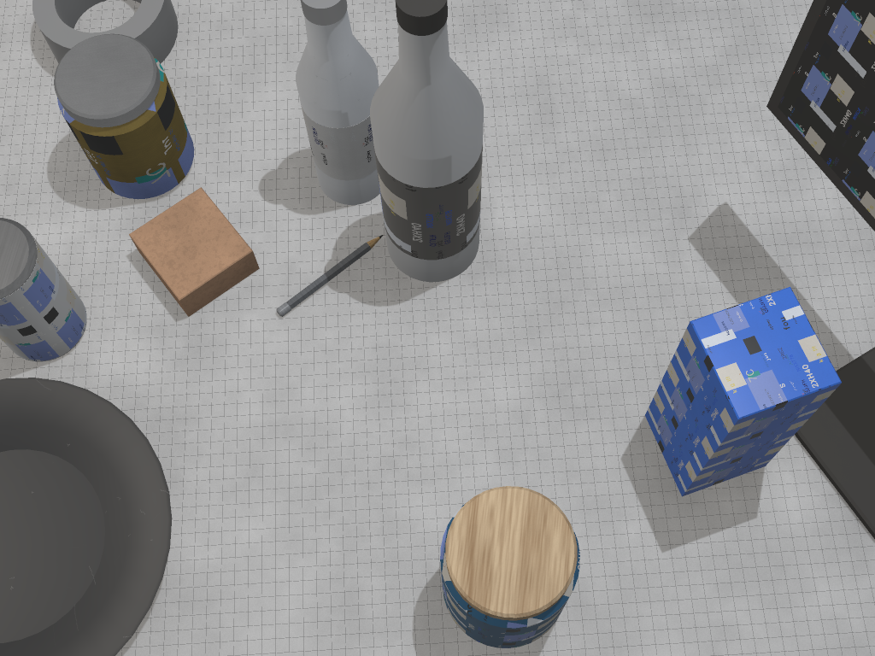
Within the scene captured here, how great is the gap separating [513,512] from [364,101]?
1.037ft

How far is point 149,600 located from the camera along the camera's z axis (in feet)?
2.56

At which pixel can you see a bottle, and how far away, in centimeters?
(338, 103), 79.3 centimeters

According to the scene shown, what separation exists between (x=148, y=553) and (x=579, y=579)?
312 mm

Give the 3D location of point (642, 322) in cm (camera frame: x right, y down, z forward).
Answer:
(16.2, -0.4, 87.7)

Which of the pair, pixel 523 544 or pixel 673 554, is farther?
pixel 673 554

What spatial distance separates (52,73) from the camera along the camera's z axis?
98.2 cm

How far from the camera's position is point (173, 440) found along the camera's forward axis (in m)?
0.85

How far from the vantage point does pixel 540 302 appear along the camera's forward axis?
0.89 meters

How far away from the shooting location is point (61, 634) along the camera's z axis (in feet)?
2.57

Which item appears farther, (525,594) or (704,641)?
(704,641)

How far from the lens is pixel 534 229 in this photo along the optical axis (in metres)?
0.91

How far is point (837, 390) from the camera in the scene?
0.84 m

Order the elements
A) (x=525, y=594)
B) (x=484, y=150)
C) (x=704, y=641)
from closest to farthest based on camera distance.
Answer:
(x=525, y=594) < (x=704, y=641) < (x=484, y=150)

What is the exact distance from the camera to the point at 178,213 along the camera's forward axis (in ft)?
2.91

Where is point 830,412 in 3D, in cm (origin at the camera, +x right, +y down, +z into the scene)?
(29.6, 6.3, 83.5)

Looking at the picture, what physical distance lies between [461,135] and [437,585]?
322 mm

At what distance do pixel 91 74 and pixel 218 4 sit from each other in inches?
8.34
